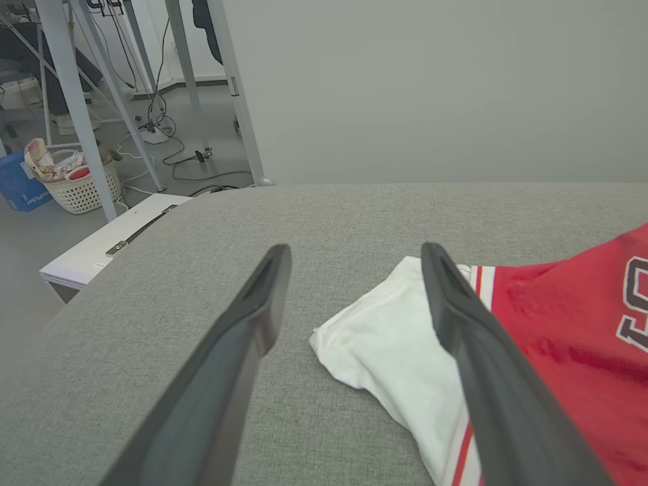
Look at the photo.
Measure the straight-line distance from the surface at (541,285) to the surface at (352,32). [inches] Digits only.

18.9

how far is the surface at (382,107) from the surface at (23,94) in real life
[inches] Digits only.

108.8

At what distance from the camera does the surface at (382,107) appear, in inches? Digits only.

22.6

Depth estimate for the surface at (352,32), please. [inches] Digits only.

20.1

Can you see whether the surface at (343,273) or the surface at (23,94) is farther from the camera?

surface at (23,94)

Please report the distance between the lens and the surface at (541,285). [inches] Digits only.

8.8

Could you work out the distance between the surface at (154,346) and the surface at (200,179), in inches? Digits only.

49.0

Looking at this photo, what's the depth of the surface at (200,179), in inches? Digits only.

54.7

